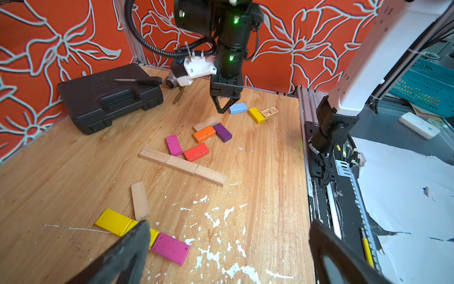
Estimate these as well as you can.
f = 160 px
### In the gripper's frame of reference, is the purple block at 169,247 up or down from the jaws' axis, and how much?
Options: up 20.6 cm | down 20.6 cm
down 20.6 cm

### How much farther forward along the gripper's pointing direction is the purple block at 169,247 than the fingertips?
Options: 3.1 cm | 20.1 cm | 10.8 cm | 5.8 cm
10.8 cm

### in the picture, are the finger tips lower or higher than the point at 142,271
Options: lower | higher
higher

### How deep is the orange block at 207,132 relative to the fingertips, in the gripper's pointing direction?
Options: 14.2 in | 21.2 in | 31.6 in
14.2 in

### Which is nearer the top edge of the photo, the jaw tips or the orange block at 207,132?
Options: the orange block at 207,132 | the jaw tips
the orange block at 207,132

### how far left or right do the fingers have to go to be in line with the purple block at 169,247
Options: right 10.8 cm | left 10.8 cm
left 10.8 cm

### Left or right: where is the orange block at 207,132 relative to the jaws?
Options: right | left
left

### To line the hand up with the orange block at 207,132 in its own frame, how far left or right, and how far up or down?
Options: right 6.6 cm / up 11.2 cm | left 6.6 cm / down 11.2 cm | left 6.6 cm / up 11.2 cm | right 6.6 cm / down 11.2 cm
left 6.6 cm / down 11.2 cm

